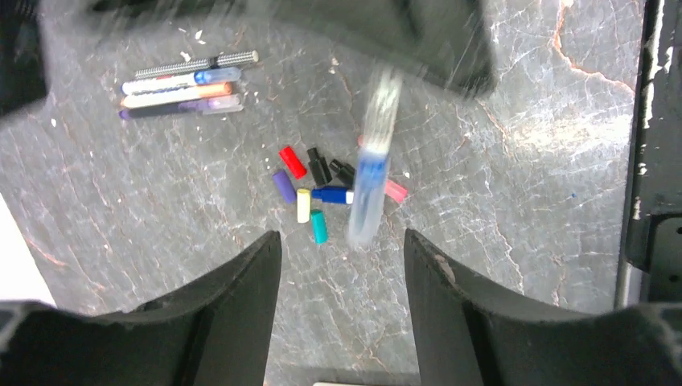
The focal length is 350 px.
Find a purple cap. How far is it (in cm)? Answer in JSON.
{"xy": [280, 178], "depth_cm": 32.3}
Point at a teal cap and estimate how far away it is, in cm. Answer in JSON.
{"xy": [316, 213], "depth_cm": 33.0}
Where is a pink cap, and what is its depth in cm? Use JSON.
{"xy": [396, 192], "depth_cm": 29.6}
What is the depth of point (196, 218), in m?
0.380
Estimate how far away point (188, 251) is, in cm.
40.1
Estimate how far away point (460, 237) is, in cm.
30.4
